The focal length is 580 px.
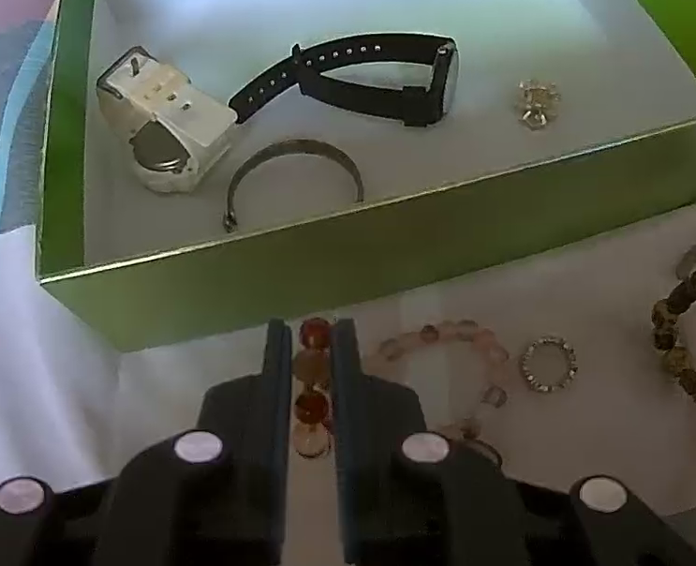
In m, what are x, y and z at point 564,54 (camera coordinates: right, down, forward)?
(0.115, -0.114, 0.268)

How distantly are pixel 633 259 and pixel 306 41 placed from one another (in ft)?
0.625

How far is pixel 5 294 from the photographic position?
8.86 inches

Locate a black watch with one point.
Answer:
(363,79)

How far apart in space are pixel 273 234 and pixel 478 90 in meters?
0.154

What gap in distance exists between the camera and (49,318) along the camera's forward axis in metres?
0.219

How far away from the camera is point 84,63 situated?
22.3cm

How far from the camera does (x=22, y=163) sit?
9.93 inches

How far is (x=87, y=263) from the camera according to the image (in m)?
0.193

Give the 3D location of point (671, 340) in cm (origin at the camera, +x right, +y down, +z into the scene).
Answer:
(12.7, 2.7, 20.2)

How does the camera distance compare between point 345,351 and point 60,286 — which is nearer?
point 345,351

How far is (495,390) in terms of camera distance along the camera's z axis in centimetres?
20.6

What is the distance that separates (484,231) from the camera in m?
0.191

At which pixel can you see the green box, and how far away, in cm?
(270, 285), 18.7 cm

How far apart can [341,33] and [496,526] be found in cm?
26.5

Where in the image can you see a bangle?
[298,177]

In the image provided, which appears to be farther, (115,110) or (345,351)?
(115,110)

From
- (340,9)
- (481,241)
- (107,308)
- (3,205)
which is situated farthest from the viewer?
(340,9)

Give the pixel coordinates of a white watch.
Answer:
(167, 126)

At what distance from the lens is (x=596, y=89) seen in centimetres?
25.8

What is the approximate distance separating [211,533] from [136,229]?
0.616 feet
